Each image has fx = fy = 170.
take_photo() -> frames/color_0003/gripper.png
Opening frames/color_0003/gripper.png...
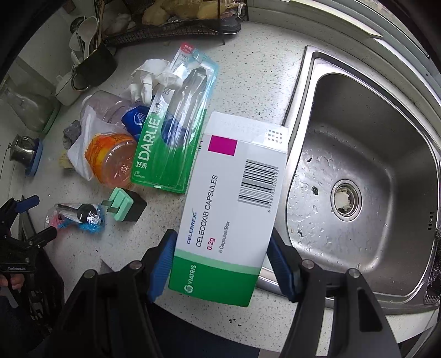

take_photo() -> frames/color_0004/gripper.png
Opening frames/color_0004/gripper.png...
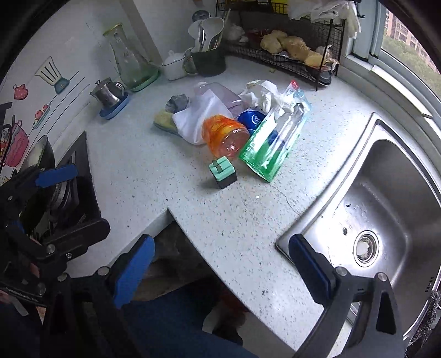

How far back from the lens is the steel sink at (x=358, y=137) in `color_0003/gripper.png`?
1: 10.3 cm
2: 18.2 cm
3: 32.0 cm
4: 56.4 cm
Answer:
3
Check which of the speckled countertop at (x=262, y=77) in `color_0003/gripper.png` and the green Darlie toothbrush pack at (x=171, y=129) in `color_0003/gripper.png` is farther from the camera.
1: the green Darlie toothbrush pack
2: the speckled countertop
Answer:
2
